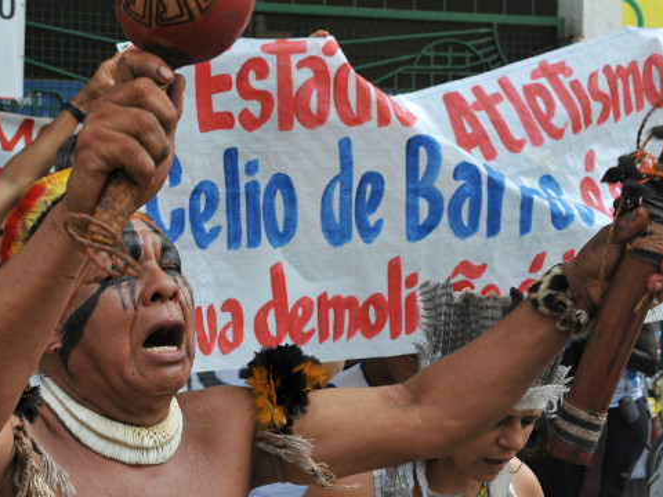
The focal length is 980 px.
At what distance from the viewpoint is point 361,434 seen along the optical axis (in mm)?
2023

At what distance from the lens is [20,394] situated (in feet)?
4.39

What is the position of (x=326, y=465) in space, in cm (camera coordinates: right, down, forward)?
(-1, 45, 200)

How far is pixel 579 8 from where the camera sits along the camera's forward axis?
6.99 metres

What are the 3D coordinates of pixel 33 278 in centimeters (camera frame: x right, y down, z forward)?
(-39, 4, 127)

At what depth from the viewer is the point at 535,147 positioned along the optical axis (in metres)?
4.11

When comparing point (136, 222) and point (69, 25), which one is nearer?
point (136, 222)

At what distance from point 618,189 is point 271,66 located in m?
1.57

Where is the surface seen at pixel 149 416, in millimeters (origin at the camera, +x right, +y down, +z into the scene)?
(-346, 320, 1850)

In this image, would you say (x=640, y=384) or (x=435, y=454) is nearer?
(x=435, y=454)

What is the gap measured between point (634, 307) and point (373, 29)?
5714 mm

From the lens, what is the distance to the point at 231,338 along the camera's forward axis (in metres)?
3.69

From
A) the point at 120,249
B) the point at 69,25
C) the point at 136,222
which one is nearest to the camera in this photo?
the point at 120,249

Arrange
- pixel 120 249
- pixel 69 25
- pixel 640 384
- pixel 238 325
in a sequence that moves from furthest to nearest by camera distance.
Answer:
pixel 69 25 → pixel 640 384 → pixel 238 325 → pixel 120 249

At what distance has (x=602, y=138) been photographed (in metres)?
4.22

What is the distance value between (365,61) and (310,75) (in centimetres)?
358

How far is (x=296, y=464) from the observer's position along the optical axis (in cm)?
200

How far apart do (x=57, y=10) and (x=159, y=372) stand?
5.64m

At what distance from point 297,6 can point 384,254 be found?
10.4 feet

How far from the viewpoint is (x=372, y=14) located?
21.6ft

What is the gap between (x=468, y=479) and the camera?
9.94 ft

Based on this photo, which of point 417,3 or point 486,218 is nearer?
point 486,218

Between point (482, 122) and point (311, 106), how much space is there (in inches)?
29.1
